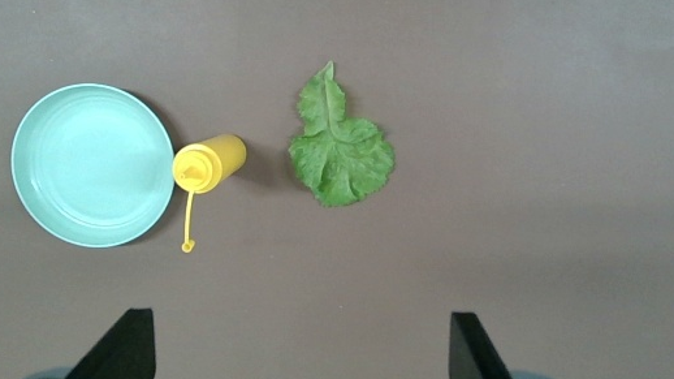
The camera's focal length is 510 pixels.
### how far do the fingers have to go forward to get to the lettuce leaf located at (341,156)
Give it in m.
About 0.443 meters.

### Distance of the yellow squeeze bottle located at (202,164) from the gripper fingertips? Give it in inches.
About 12.9 inches.

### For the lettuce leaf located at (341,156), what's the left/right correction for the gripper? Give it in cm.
1.6 centimeters to the right.

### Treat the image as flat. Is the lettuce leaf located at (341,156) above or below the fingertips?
Above.

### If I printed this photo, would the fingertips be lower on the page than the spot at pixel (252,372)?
No.

